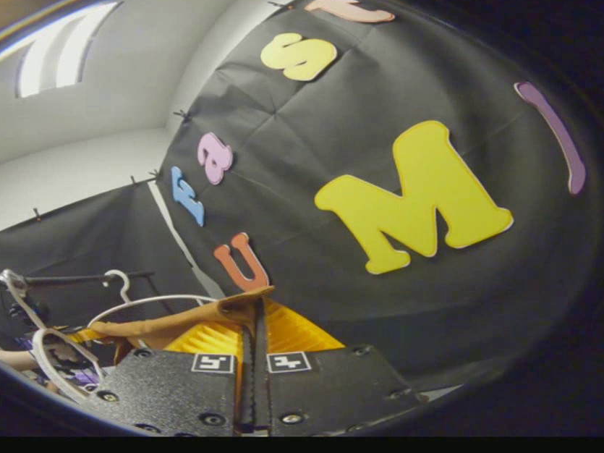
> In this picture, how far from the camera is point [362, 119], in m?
Approx. 0.380 m.
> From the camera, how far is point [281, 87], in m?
Approx. 0.446 m.
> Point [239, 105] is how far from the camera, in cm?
Approx. 54.8 cm.
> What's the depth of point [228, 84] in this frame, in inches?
Approx. 20.7 in.
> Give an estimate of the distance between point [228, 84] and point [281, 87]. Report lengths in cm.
Approx. 23.2 cm.
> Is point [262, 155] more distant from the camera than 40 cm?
Yes.
